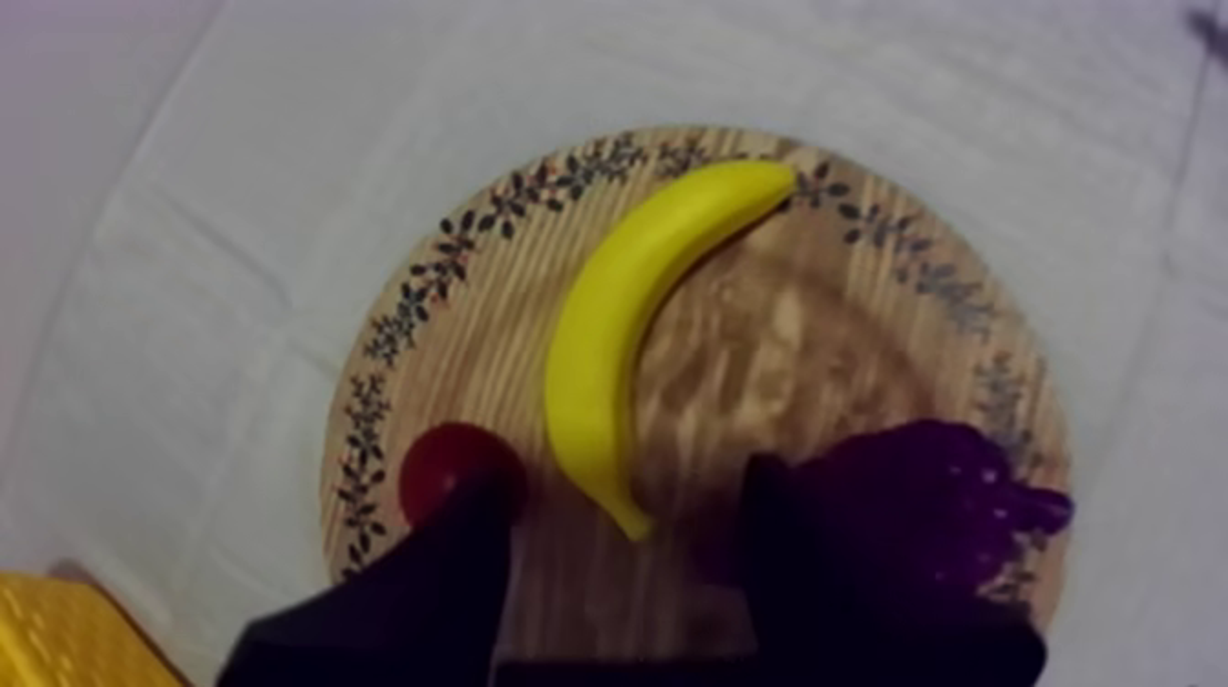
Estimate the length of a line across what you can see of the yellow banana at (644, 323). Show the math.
Physical span ~ 14.0 cm
Endpoints: (577, 485), (712, 165)
Span in pixels = sqrt((712 - 577)**2 + (485 - 165)**2) = 347 px
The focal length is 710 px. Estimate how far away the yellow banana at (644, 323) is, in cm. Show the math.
Distance from the camera = focal length * physical span / span in pixels = 710 * 14.0 / 347 = 28.6 cm
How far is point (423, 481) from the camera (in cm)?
26.9
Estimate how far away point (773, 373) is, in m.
0.293
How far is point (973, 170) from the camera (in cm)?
28.8
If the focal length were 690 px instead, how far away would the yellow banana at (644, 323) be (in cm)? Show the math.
Distance from the camera = focal length * physical span / span in pixels = 690 * 14.0 / 347 = 27.8 cm
